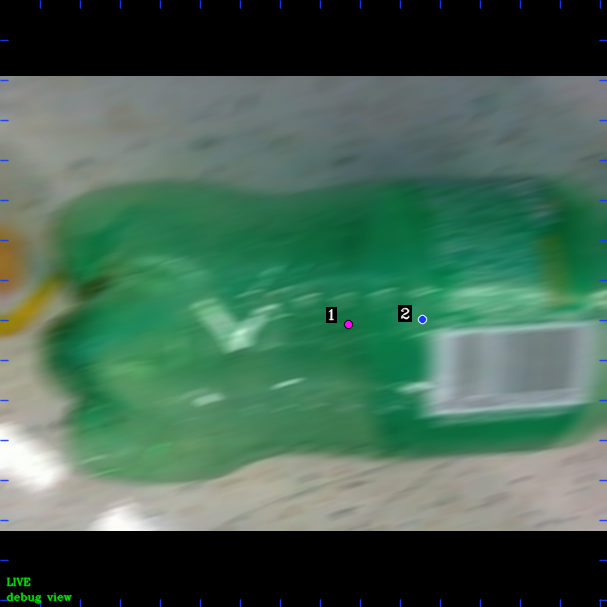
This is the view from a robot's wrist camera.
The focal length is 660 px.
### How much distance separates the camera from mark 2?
11.6 cm

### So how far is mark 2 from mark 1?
1.3 cm

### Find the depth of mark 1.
11.8 cm

